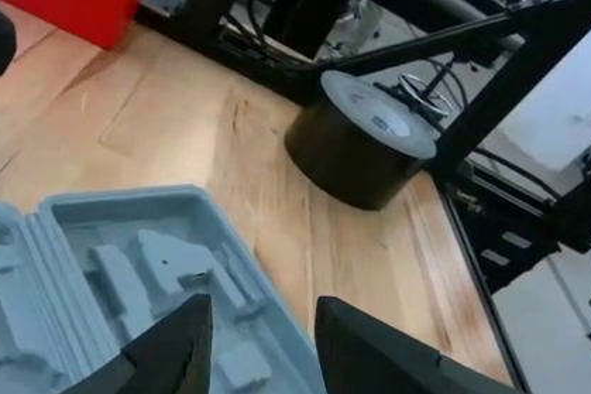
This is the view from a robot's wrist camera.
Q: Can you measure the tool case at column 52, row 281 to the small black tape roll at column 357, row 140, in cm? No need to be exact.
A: They're about 30 centimeters apart.
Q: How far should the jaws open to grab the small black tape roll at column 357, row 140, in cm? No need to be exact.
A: 12 centimeters, roughly.
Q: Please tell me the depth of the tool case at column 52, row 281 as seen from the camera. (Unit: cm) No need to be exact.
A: 23 centimeters, roughly.
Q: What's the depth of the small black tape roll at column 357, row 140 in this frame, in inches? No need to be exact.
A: The camera is 17 inches from the small black tape roll at column 357, row 140.
